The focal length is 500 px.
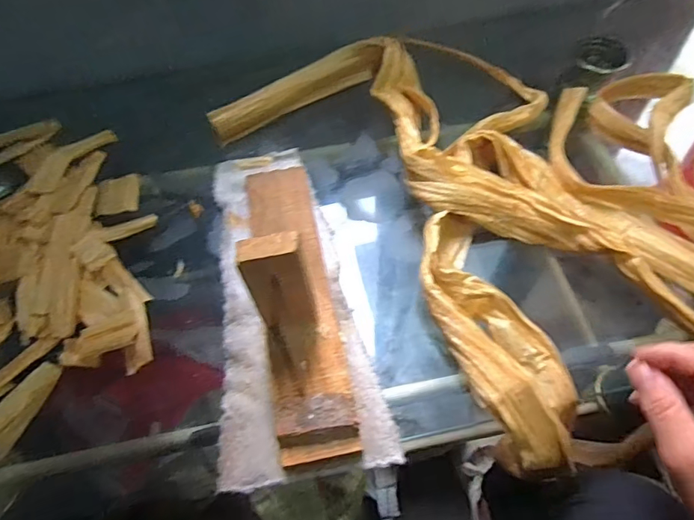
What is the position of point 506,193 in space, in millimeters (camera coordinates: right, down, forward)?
(148, -61, 466)

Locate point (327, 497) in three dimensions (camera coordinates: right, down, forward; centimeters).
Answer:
(-2.5, 30.1, 63.6)

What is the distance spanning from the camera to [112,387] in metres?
0.659

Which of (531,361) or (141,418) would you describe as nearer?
(531,361)

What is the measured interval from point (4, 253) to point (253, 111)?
11.20 inches

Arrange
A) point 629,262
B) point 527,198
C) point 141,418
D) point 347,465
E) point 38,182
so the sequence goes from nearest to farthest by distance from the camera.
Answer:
1. point 347,465
2. point 629,262
3. point 527,198
4. point 38,182
5. point 141,418

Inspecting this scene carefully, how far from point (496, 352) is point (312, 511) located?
379 mm

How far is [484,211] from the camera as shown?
0.462m

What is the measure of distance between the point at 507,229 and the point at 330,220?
169mm

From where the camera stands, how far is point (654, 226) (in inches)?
17.83

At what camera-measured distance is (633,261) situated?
404 millimetres

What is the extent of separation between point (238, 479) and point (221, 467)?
0.016 meters

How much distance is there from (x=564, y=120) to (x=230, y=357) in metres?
0.412

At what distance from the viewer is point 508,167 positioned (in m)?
0.495

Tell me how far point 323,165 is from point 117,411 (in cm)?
42.1

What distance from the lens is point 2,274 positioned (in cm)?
47.2

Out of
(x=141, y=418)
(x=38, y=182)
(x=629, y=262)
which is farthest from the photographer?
(x=141, y=418)

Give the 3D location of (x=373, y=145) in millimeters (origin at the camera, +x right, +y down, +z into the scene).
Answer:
(29, -126, 554)

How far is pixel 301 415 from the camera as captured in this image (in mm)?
355

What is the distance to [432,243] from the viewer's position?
427 millimetres

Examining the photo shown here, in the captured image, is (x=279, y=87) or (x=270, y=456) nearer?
(x=270, y=456)

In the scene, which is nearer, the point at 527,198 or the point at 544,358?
the point at 544,358

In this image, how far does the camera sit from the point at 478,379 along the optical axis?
38.2cm
